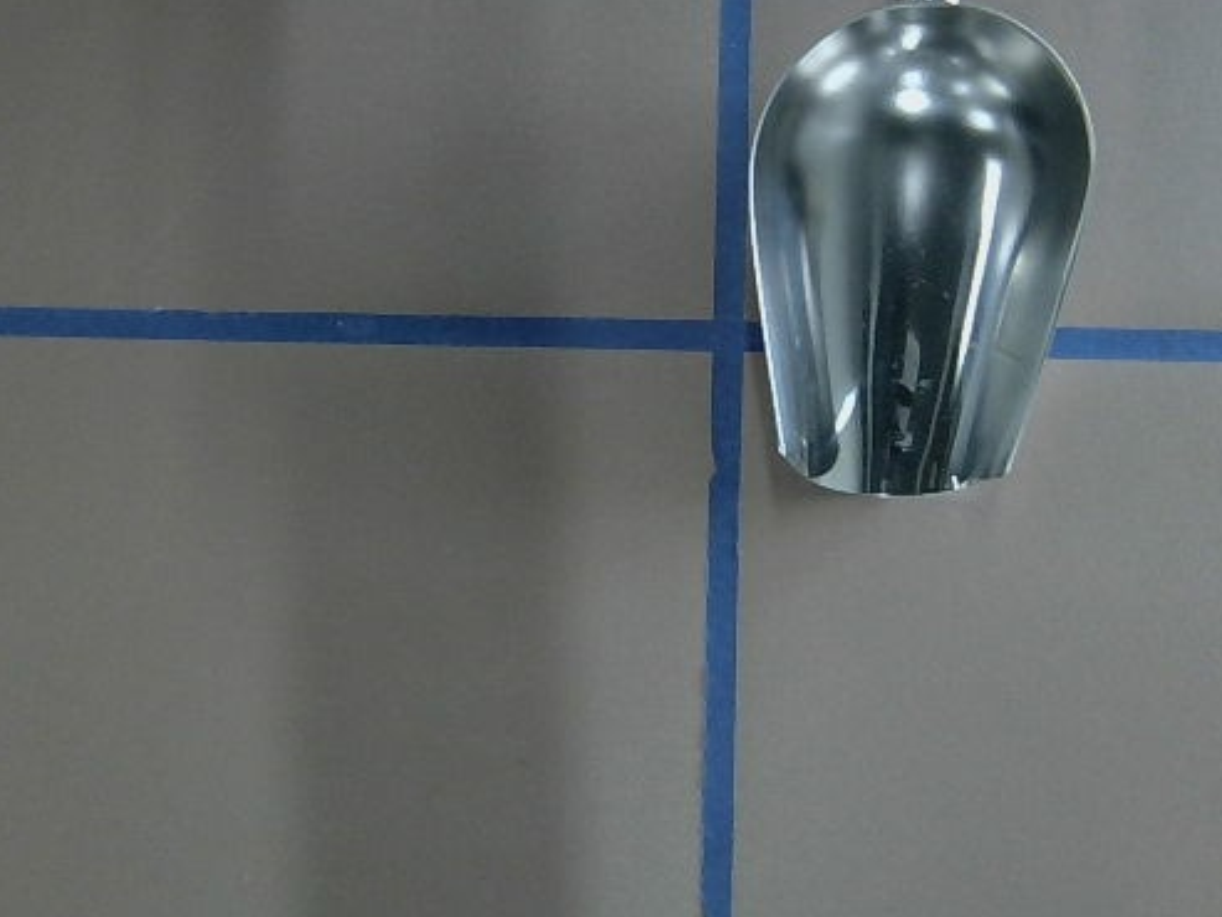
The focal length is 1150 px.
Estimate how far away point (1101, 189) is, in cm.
36.6
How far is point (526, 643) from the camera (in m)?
0.370
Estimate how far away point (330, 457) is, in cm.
37.6
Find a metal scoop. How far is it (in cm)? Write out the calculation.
Position in the image: (920, 144)
Edges: (774, 94), (1090, 155)
Apparent span = √((1090 - 774)² + (155 - 94)²) = 322 px
True span ≈ 9.1 cm
Distance = focal length · true span / apparent span = 1150 · 9.1 / 322 = 32.5 cm
